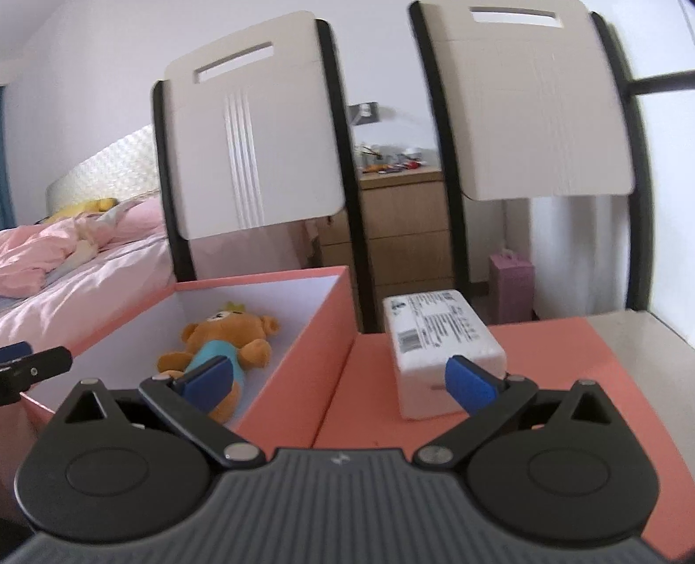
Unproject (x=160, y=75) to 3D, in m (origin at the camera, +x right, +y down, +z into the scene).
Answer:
(-0.928, -1.038, 1.199)

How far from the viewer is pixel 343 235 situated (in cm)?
91.8

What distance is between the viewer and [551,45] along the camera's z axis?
0.31 metres

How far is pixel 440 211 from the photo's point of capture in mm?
871

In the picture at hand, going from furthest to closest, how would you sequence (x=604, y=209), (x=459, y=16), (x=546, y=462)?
(x=604, y=209) > (x=459, y=16) > (x=546, y=462)

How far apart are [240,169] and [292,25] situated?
24.8cm

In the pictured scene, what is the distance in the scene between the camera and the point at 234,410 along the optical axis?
30.9 cm

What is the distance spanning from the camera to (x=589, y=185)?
0.35 meters

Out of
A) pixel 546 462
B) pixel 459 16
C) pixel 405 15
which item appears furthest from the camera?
pixel 405 15

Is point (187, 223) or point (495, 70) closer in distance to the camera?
point (495, 70)

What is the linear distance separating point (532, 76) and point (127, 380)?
27.80 inches

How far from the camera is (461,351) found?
23.8cm

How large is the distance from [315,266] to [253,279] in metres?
0.69

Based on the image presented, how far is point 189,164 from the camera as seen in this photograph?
0.47 m

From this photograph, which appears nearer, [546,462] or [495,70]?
[546,462]

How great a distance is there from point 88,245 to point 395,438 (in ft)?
3.51

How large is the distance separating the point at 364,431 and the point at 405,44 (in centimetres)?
135.9

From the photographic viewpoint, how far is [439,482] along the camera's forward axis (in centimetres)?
4.8

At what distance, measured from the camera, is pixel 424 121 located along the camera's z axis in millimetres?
1158

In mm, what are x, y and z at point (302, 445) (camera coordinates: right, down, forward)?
(-34, 124, 226)

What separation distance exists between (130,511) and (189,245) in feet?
1.87

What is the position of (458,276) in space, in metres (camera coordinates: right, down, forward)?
(0.149, -0.008, 0.423)

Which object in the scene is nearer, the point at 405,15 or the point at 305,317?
the point at 305,317
